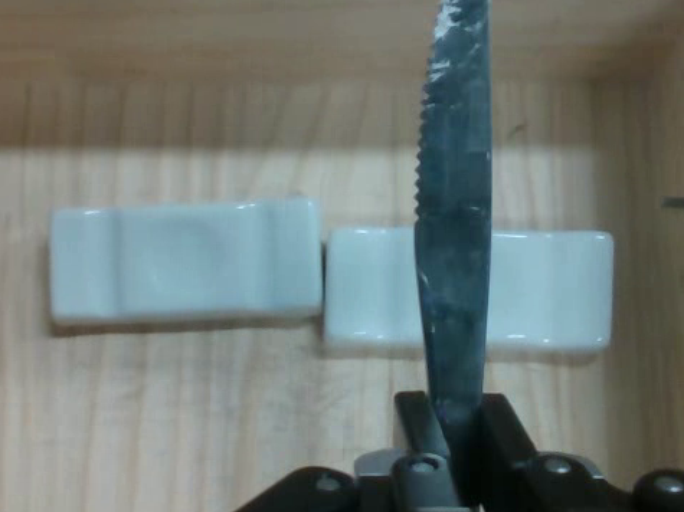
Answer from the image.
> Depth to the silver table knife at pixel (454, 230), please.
172mm.
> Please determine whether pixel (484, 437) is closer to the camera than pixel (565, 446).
Yes.
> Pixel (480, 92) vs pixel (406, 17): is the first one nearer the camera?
Yes.
